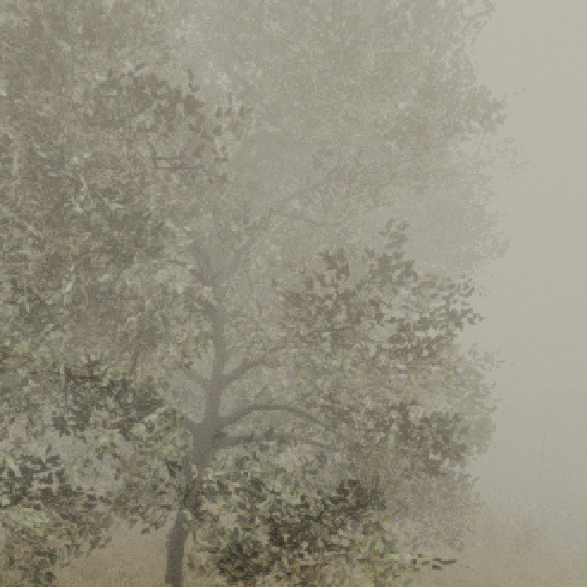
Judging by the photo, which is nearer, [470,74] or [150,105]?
[150,105]

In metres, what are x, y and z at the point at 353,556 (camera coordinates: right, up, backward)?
(1.05, -4.55, -8.92)

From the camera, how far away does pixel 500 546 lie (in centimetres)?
2479

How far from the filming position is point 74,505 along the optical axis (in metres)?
10.3

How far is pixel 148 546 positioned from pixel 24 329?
853cm

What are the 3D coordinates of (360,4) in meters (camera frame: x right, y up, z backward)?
(1.56, 6.18, -12.80)

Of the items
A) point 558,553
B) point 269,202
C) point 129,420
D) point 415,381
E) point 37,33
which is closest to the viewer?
point 37,33

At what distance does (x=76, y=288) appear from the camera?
8.95 metres

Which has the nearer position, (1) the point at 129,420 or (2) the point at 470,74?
(1) the point at 129,420

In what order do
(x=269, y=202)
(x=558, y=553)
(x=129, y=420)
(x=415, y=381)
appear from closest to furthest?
1. (x=129, y=420)
2. (x=415, y=381)
3. (x=269, y=202)
4. (x=558, y=553)

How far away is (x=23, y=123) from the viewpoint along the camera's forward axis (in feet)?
26.6

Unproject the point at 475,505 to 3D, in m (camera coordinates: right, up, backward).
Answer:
(5.98, -6.93, -16.74)

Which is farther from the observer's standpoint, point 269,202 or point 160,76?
point 269,202

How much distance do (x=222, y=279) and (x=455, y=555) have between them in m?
14.7

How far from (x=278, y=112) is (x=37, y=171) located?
742 centimetres

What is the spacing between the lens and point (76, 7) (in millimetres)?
8396

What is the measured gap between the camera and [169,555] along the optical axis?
12.4 m

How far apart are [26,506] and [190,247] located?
19.2ft

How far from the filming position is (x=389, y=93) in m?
11.8

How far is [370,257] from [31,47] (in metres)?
6.59

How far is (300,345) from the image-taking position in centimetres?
975

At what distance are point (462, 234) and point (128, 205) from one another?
53.4ft
